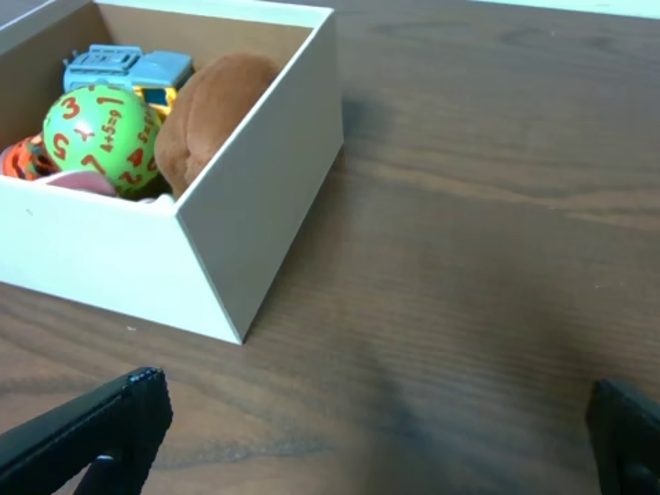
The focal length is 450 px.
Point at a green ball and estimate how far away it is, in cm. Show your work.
Pixel: (101, 123)
Endpoints: (91, 170), (125, 90)
Size in the image = sqrt((125 - 91)^2 + (170 - 90)^2) = 87 px
Real size: about 5.2 cm
Depth = focal length * real size / size in the image = 450 * 5.2 / 87 = 26.9 cm
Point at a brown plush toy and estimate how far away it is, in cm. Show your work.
Pixel: (220, 94)
Endpoints: (160, 169), (252, 54)
Size in the image = sqrt((252 - 160)^2 + (169 - 54)^2) = 147 px
Real size: about 8.8 cm
Depth = focal length * real size / size in the image = 450 * 8.8 / 147 = 26.9 cm
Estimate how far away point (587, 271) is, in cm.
27.2
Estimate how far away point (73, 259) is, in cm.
21.4
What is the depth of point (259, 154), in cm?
21.9
